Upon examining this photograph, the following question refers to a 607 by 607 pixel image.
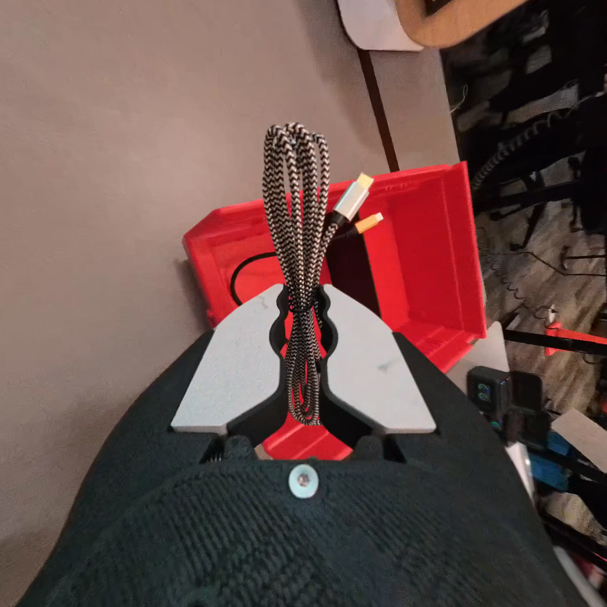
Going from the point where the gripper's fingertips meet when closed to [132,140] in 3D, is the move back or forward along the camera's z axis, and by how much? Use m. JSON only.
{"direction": "forward", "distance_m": 0.066}

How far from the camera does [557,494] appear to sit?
295.7 cm

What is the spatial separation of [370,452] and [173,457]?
0.146 ft

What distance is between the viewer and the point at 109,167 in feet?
0.669

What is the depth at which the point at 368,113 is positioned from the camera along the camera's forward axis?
33.4 cm

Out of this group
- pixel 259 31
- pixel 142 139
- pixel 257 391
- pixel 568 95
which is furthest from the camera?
pixel 568 95

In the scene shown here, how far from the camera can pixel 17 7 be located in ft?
0.566

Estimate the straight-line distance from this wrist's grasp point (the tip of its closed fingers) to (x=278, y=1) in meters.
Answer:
0.326

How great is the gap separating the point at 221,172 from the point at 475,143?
203.5cm

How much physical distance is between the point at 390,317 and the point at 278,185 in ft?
1.019

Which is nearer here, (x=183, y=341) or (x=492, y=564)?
(x=492, y=564)

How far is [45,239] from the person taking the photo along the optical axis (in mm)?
189

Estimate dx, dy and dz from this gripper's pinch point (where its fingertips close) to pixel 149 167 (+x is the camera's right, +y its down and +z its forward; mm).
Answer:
(-132, -108, 73)

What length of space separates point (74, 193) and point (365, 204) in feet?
0.971

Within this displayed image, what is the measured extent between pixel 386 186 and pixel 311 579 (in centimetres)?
28.1

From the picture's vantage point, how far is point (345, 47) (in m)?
0.307

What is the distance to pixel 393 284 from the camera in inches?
14.76

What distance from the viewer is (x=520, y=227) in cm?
206.5

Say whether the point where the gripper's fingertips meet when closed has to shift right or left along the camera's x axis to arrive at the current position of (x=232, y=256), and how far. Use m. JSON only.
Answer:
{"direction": "left", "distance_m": 0.071}

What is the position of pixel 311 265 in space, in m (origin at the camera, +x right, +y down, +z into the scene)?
(0.004, -0.019, 0.123)

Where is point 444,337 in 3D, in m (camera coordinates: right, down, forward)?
(0.186, 0.045, 0.335)

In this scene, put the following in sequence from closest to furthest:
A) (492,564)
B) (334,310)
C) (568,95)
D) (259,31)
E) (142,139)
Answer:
(492,564) → (334,310) → (142,139) → (259,31) → (568,95)

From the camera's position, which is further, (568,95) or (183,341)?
(568,95)

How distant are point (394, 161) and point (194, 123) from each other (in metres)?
0.267

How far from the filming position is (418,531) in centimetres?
4.4

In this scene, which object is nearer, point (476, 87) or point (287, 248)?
point (287, 248)

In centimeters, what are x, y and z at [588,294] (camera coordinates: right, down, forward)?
(351.8, -11.1, 314.0)
